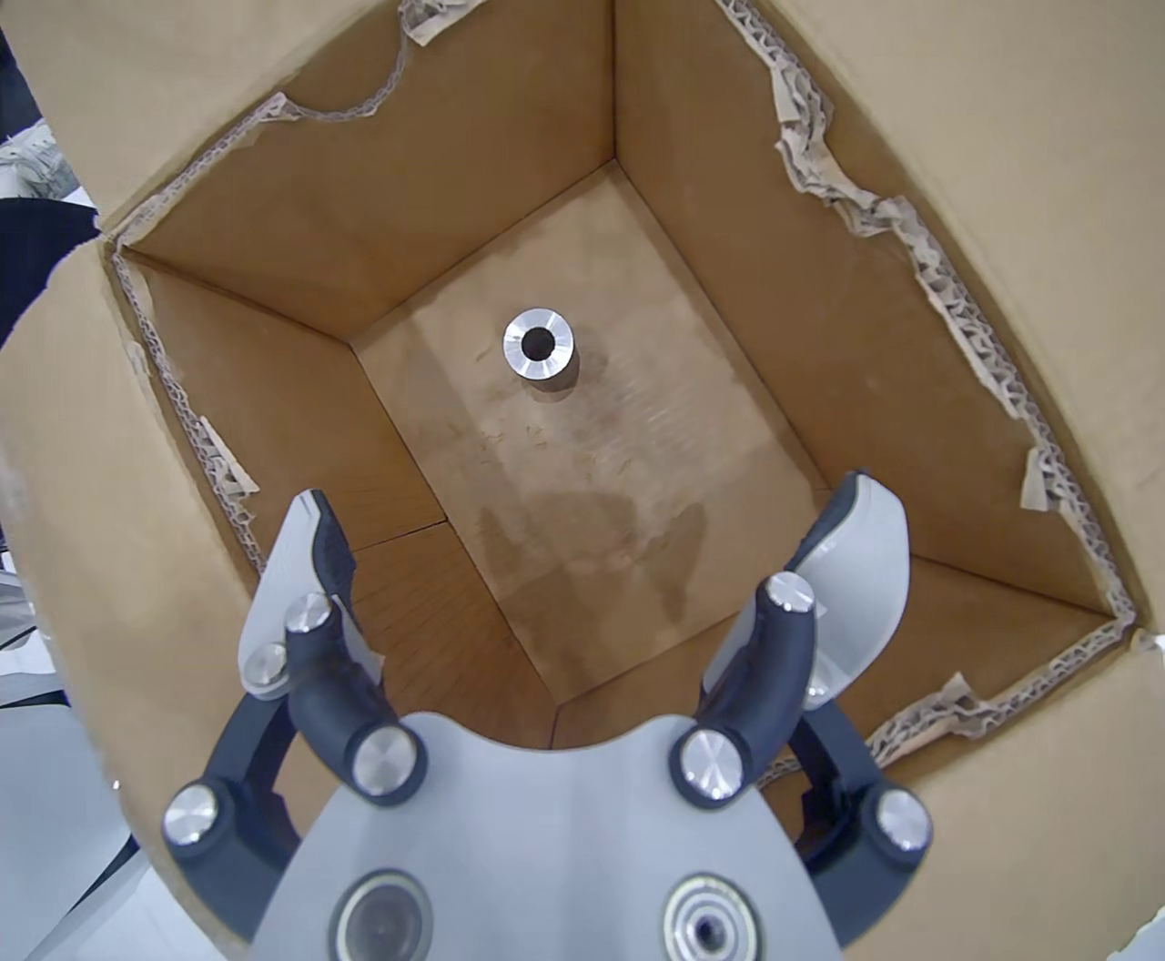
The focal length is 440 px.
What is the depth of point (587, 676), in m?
0.277
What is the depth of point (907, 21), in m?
0.104
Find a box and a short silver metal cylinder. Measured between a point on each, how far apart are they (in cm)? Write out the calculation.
Box: at (293, 311), depth ≈ 24.2 cm
Short silver metal cylinder: at (540, 351), depth ≈ 24.2 cm
Gap across the image ≈ 14.0 cm
Depth gap = 24.2 − 24.2 = 0.0 cm
Distance = √(gap across the image² + depth gap²) = √(14.0² + 0.0²) = 14.0 cm
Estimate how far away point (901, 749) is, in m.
0.120
